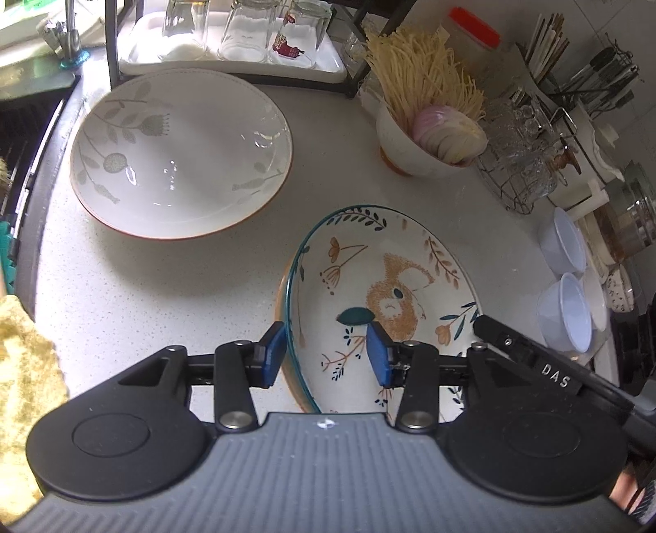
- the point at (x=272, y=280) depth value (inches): 8.9
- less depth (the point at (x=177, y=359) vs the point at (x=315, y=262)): point at (x=177, y=359)
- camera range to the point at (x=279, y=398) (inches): 7.6
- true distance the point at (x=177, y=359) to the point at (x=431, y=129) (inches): 9.9
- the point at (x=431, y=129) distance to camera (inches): 9.4
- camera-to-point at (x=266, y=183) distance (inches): 8.9
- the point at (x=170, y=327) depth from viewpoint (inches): 7.2
